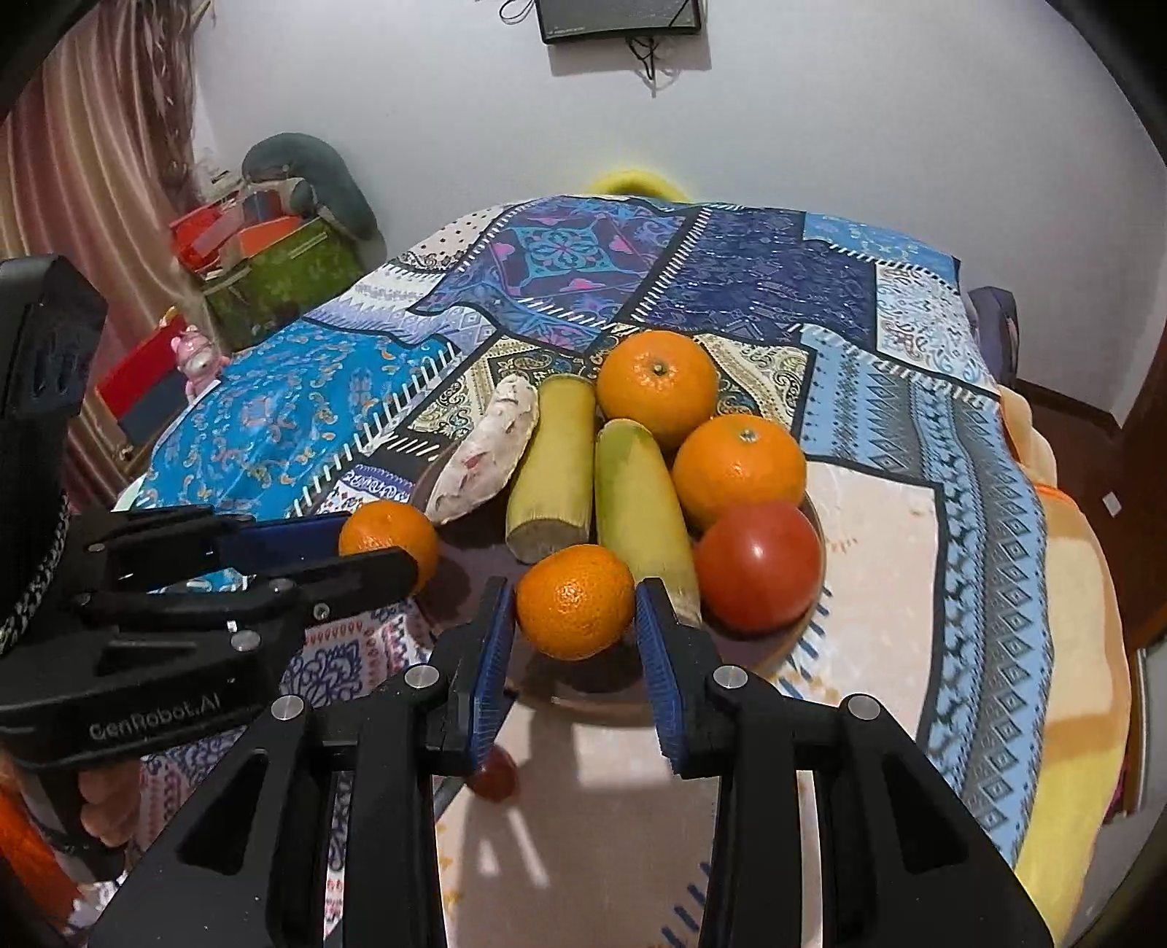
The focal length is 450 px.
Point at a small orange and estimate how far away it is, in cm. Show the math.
Location: (573, 600)
Endpoints: (523, 632), (630, 573)
Size in pixels = √((630 − 523)² + (632 − 573)²) = 122 px
Actual size ≈ 3.2 cm
Distance = focal length × actual size ÷ size in pixels = 450 × 3.2 ÷ 122 = 11.8 cm
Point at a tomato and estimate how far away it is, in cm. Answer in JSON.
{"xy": [759, 561], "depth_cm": 14.4}
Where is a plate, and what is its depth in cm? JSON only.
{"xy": [597, 689], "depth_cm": 14.2}
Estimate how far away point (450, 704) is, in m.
0.073
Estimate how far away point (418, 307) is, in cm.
39.2
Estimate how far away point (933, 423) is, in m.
0.240
